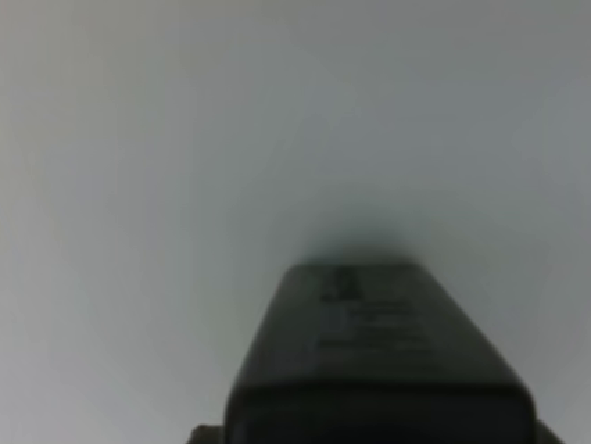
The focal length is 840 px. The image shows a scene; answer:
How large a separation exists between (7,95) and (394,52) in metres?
0.074

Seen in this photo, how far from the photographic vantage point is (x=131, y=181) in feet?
0.543

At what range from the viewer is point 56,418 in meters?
0.170

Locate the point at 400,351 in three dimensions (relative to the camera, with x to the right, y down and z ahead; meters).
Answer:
(0.012, 0.015, 0.097)

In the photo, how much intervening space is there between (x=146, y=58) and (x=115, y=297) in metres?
0.046

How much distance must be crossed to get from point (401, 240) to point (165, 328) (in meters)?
0.050

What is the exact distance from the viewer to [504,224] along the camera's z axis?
0.533 feet

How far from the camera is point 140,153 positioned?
0.165m

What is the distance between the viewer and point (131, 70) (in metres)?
0.163

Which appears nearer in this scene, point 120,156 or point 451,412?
point 451,412

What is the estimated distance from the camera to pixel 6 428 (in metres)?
0.171

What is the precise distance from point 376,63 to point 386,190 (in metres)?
0.024

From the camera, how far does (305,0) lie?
0.161 m

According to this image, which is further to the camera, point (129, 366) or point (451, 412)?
point (129, 366)

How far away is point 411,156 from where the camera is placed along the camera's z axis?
0.162m

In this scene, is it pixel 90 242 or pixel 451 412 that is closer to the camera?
pixel 451 412

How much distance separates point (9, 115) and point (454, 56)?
0.280 ft

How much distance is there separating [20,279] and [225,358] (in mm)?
42

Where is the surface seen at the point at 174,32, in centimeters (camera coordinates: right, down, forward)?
(-2.3, -3.6, 16.2)

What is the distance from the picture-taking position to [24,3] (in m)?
0.163

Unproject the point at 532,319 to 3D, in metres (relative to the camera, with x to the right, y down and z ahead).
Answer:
(0.047, 0.019, 0.164)
